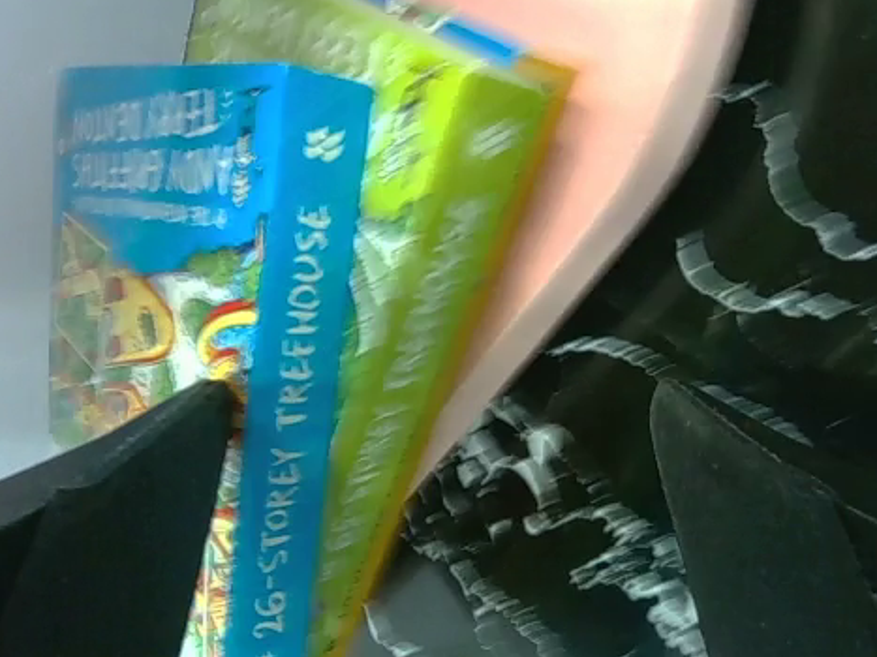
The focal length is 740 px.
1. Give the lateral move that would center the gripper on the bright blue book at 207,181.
left: 5.0cm
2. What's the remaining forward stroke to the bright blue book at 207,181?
approximately 4.1cm
